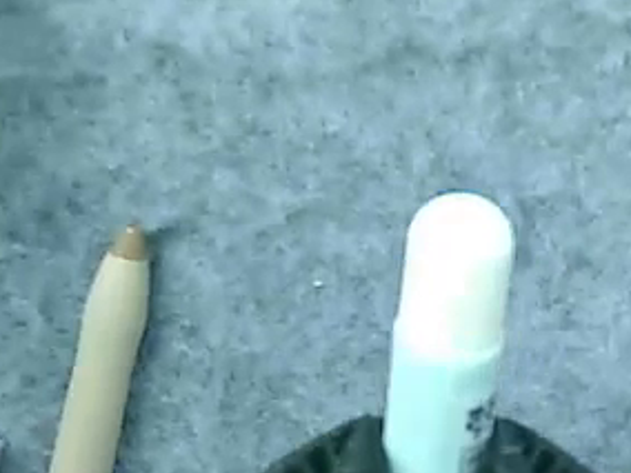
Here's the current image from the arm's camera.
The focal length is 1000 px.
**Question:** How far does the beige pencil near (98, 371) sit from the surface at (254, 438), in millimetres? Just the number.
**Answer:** 31

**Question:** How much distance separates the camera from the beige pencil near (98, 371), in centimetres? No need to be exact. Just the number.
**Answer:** 20

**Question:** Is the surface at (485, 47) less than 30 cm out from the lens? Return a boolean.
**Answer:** true

